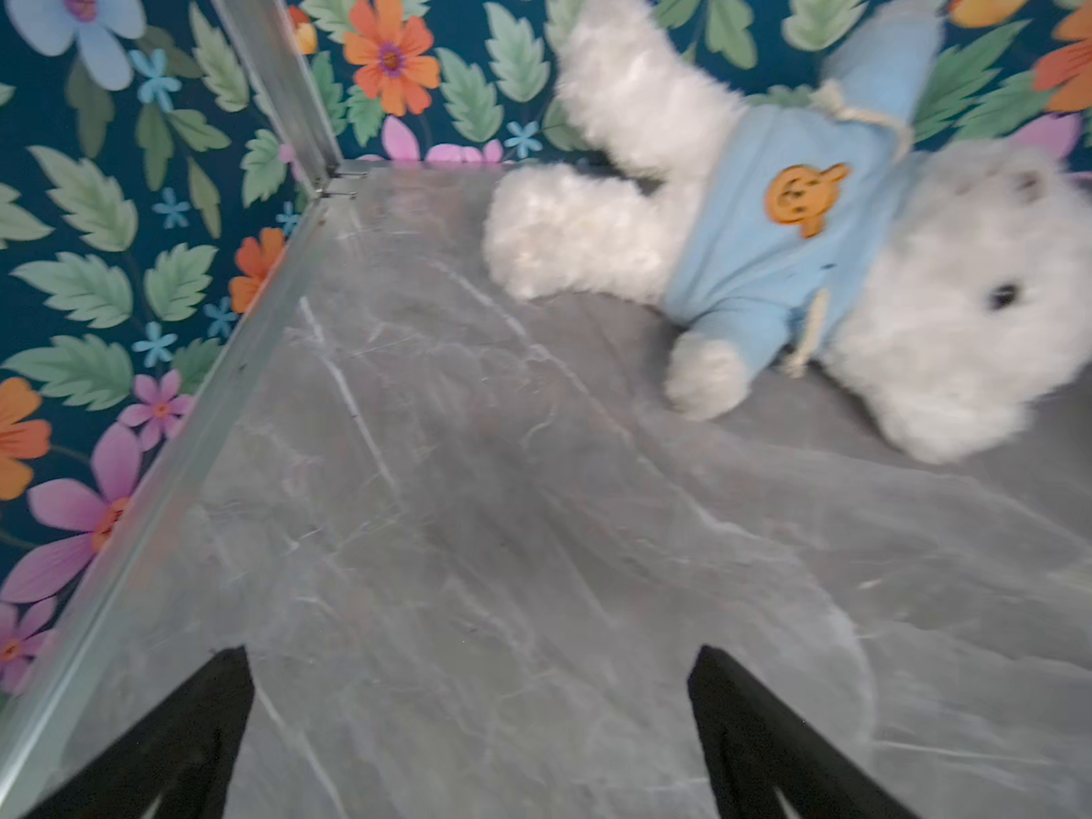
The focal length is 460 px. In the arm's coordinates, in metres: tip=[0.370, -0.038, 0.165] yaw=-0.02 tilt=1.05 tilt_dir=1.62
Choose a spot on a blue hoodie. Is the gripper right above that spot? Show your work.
Blue hoodie: at (839, 248)
Spot straight below the gripper: (517, 705)
Gap right in the image ≈ 0.172 m
Gap up in the image ≈ 0.173 m
Image right, in the arm's axes = (cos(yaw), sin(yaw)) = (cos(-0.02), sin(-0.02)) = (1.000, -0.020)
Image up, in the arm's axes = (-sin(yaw), cos(yaw)) = (0.020, 1.000)
Move = gap right · image right + gap up · image up = 0.172 · (1.000, -0.020) + 0.173 · (0.020, 1.000) = (0.175, 0.170) m
Goal = tip + move = (0.370, -0.038) + (0.175, 0.170) = (0.545, 0.132) m
Length of the move = √(0.175² + 0.170²) = 0.244 m
Lined up (within 0.02 m)? 0.244 ≥ 0.02, so no
